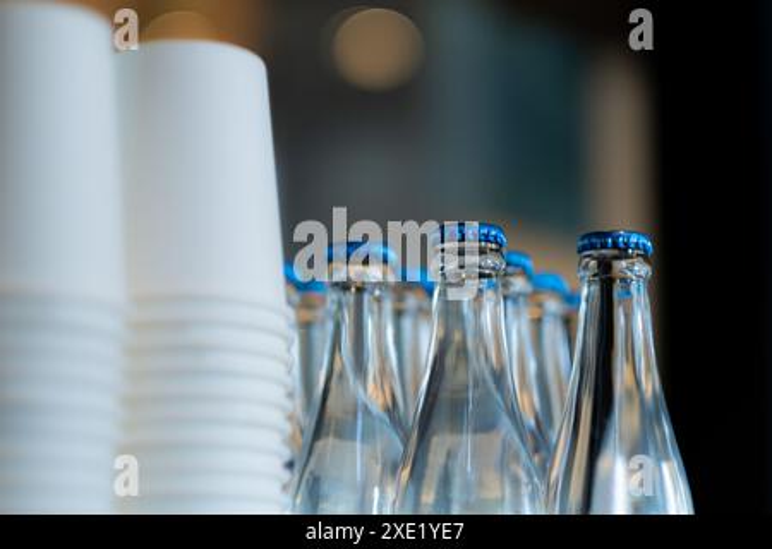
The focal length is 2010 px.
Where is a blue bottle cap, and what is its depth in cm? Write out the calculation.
Location: (616, 242)
Edges: (577, 242), (651, 242)
Apparent size = 651 - 577 = 74 px
Real size ~ 3.1 cm
Distance = focal length * real size / apparent size = 2010 * 3.1 / 74 = 84.2 cm
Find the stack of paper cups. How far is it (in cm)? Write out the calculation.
Location: (205, 282)
Edges: (194, 42), (215, 512)
Apparent size = sqrt((215 - 194)**2 + (512 - 42)**2) = 470 px
Real size ~ 19.6 cm
Distance = focal length * real size / apparent size = 2010 * 19.6 / 470 = 83.8 cm
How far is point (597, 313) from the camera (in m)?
0.84
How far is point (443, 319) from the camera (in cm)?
83.6
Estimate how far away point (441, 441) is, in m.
0.83
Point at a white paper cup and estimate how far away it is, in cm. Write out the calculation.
Location: (201, 174)
Edges: (187, 40), (215, 294)
Apparent size = sqrt((215 - 187)**2 + (294 - 40)**2) = 256 px
Real size ~ 10.7 cm
Distance = focal length * real size / apparent size = 2010 * 10.7 / 256 = 84.0 cm
